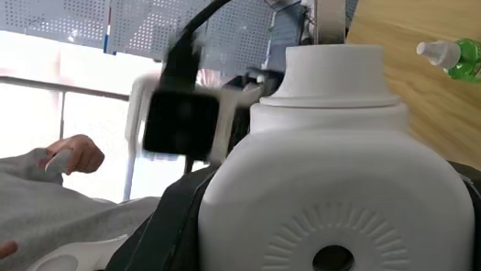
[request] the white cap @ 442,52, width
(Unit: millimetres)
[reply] Around 24 millimetres, I'd say.
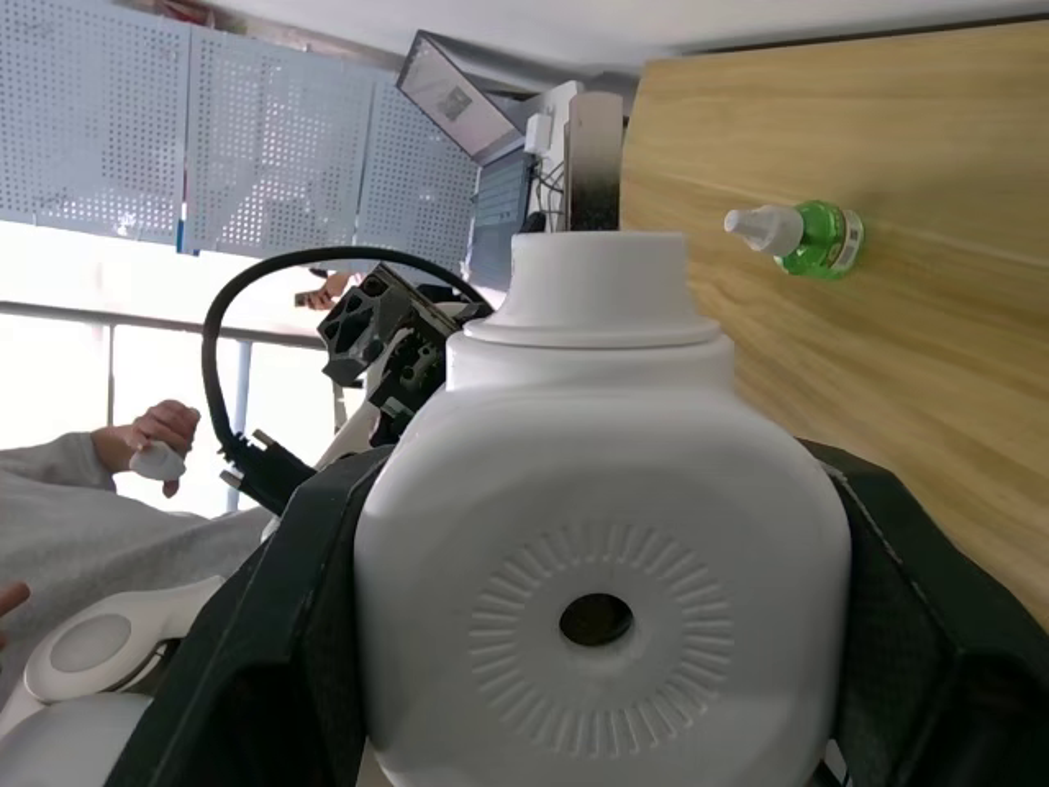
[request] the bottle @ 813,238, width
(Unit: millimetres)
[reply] Around 39 millimetres, I'd say.
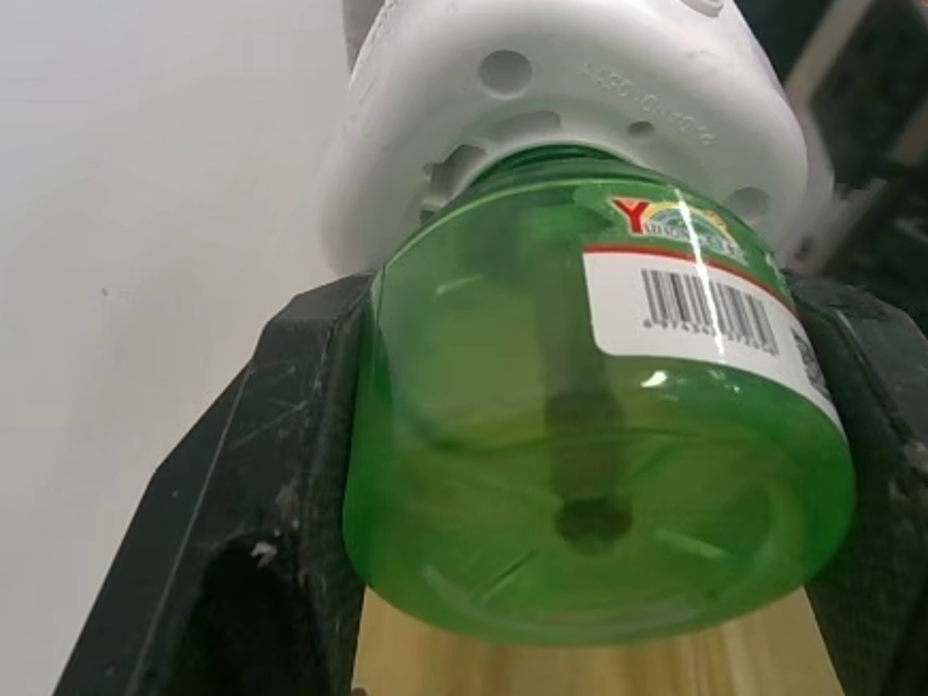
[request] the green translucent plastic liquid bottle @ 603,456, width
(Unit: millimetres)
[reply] Around 41 millimetres, I'd say.
